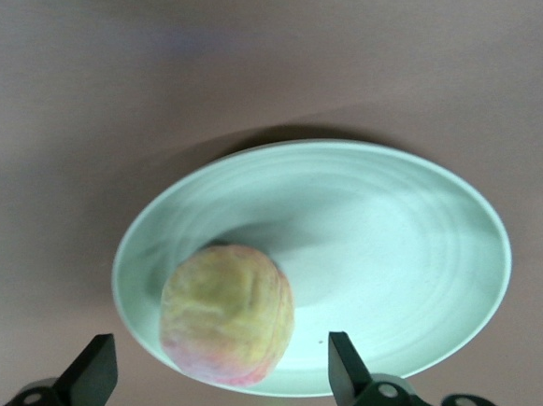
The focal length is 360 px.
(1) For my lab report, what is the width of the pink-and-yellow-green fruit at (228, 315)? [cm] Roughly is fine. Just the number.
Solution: 8
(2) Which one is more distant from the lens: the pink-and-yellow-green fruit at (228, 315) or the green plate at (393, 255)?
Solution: green plate
